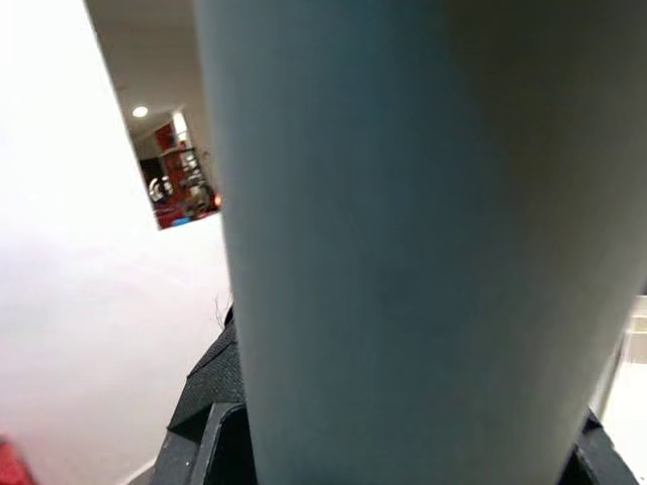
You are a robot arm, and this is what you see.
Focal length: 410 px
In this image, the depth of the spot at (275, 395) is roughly 6 centimeters.
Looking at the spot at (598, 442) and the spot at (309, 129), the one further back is the spot at (598, 442).
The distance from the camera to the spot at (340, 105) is 4 centimeters.
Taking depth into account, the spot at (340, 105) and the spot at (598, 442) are 7 centimeters apart.
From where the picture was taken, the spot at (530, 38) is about 4 centimeters away.
